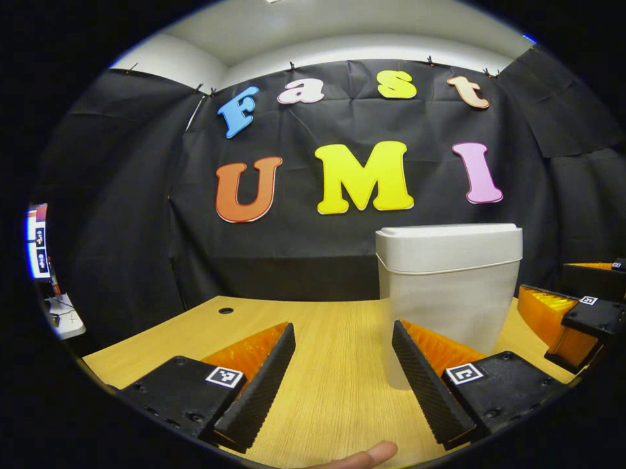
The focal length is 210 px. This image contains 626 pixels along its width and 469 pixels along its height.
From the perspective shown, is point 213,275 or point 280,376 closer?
point 280,376

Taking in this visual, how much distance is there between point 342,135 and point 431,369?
0.82m

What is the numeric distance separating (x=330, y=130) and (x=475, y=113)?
699mm

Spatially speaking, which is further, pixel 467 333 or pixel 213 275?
pixel 213 275

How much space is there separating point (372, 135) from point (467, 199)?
1.531ft

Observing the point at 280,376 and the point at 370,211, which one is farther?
the point at 370,211

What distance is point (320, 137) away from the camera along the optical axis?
2.381 feet

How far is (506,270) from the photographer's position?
159mm

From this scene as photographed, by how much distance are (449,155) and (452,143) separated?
7.4 centimetres

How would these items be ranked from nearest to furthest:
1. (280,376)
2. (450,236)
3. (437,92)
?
(280,376) < (450,236) < (437,92)

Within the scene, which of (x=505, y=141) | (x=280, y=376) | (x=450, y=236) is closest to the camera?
(x=280, y=376)

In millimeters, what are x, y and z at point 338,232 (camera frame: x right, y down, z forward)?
(86, -9, 697)

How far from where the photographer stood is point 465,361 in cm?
6.6

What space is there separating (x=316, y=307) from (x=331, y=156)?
1.930 feet

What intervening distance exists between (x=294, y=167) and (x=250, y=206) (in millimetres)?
231

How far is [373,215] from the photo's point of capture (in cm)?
68.8

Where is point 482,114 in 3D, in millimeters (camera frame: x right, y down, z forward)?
(742, -657, 556)

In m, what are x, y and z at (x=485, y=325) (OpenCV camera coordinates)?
(0.214, 0.134, 0.173)

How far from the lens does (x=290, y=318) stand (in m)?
0.52

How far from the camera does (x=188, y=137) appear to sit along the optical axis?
2.658 feet

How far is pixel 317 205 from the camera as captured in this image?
0.72 metres

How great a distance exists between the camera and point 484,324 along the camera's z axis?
0.567 ft

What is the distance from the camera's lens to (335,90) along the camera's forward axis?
0.73 meters
